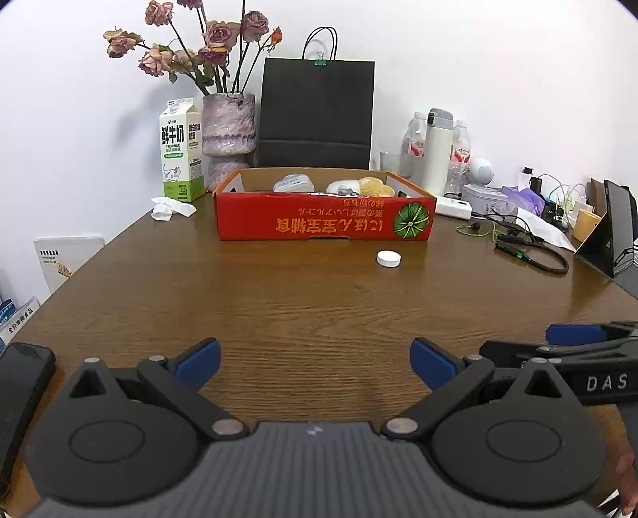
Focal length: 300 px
1. At which pixel can you see the red cardboard box, and how far away, in mm? (Use "None" if it's out of view.)
column 323, row 221, 416 millimetres
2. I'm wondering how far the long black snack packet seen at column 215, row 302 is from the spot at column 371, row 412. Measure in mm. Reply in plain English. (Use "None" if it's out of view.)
None
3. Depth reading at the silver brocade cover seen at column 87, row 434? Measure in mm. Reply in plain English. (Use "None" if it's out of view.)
None
4. Estimate depth: the spot at column 339, row 42. Measure in mm. Reply in plain English.
Seen from the camera, the spot at column 339, row 42 lies at a depth of 599 millimetres.
5. Point to a white flask. (Use "None" if it's out of view.)
column 438, row 152
6. The black paper bag and the spot at column 556, row 149: which one is nearer to the camera? Reply in plain English. (Use "None" if it's out of view.)
From the camera's viewpoint, the closer of the black paper bag and the spot at column 556, row 149 is the black paper bag.
7. Give a pixel on a white round cap, and its distance along the optical axis in mm. (Use "None" if it's out of view.)
column 388, row 258, 366 millimetres
